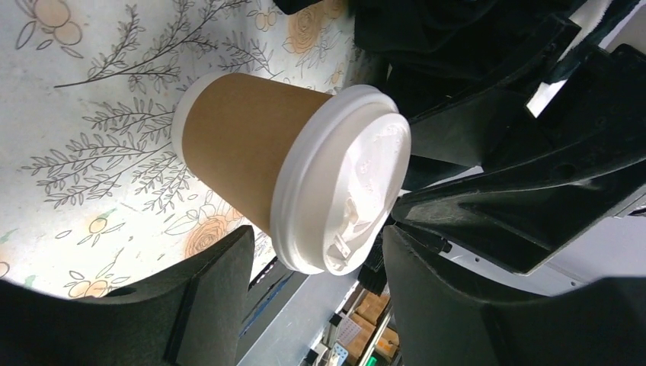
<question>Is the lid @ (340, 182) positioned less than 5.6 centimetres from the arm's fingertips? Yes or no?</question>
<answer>yes</answer>
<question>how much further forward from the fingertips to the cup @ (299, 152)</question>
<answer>0.007 metres</answer>
